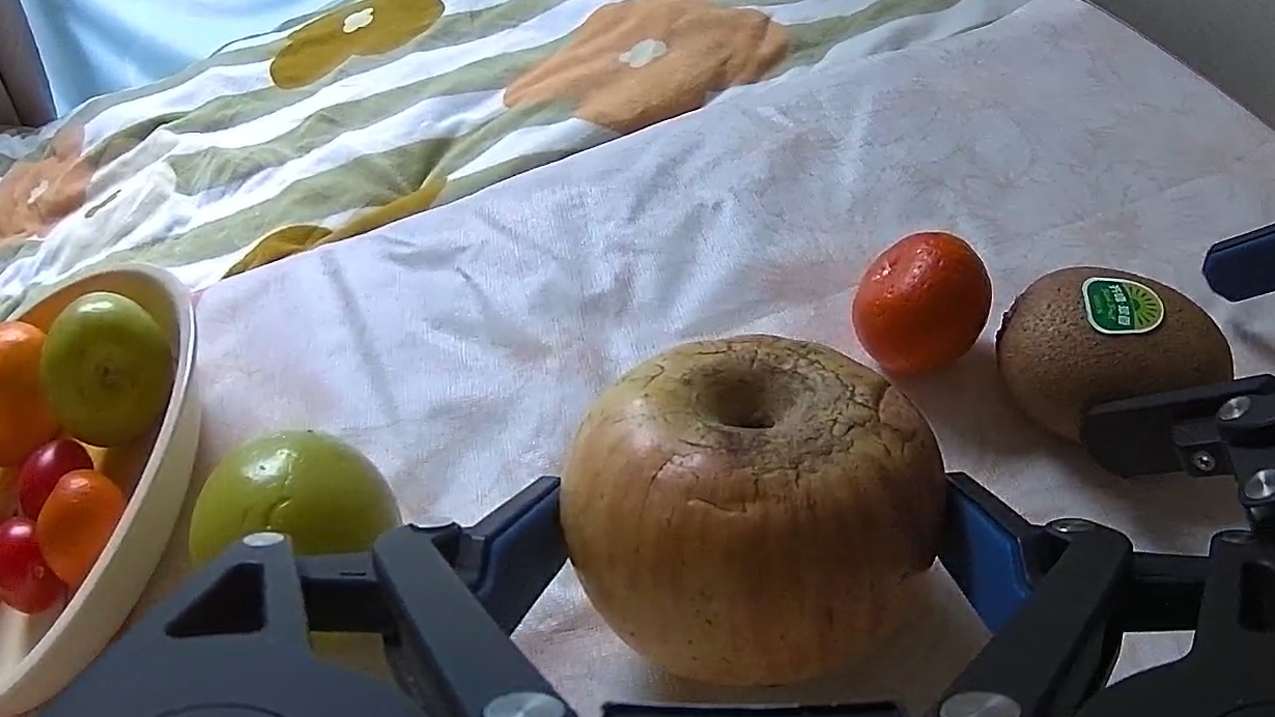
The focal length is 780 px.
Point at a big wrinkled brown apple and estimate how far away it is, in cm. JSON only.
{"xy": [754, 508], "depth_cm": 11.4}
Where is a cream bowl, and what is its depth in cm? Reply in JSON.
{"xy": [173, 425], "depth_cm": 17.4}
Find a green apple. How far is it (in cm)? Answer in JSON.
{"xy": [292, 508], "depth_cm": 14.2}
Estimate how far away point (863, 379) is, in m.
0.139
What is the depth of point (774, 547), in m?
0.113
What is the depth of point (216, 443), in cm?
21.2
